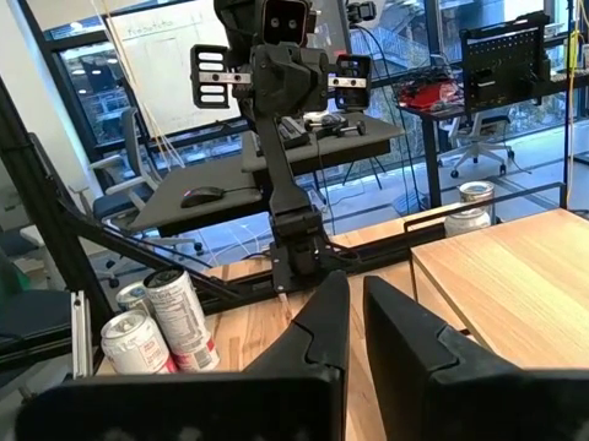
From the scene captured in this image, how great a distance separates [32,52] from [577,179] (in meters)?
4.14

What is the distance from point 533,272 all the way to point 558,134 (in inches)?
156.16

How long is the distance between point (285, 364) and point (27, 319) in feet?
5.83

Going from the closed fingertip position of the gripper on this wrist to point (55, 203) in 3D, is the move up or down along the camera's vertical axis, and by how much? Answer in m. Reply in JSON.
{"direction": "up", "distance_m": 0.043}

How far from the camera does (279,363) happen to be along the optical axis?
0.198 feet

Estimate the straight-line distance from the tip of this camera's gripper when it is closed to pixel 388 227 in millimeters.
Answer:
781

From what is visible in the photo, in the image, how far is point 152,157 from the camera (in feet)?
10.50

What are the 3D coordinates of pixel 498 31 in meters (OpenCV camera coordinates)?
(1.080, -1.004, 2.008)

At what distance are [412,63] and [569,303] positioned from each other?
3502 millimetres

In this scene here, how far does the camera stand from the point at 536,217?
456 mm

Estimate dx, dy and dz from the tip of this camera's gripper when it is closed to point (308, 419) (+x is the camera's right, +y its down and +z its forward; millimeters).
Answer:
(-18, -1, -72)

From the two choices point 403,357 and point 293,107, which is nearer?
point 403,357

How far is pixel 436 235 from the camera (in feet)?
2.46

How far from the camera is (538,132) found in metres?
3.51

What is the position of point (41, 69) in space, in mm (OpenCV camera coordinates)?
(-1918, -1152, 3162)

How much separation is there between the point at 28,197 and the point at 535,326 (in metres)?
0.67

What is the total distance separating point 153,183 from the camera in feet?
9.47

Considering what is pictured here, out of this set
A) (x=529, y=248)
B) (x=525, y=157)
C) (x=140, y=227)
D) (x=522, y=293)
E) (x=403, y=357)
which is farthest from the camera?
(x=525, y=157)

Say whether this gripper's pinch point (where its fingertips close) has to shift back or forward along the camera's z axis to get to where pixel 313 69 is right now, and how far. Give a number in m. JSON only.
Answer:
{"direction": "forward", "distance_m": 0.232}

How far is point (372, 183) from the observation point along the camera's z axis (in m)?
3.59

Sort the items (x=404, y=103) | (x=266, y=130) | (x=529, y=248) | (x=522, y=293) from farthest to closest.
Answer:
(x=404, y=103) > (x=266, y=130) > (x=529, y=248) > (x=522, y=293)

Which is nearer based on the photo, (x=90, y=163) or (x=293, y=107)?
(x=293, y=107)

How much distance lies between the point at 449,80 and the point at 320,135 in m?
1.72

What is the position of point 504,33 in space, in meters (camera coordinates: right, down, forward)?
(1.116, -0.994, 2.012)

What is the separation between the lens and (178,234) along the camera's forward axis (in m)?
1.10

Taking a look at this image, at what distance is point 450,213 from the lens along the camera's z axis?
585 mm

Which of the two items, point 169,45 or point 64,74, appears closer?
point 169,45
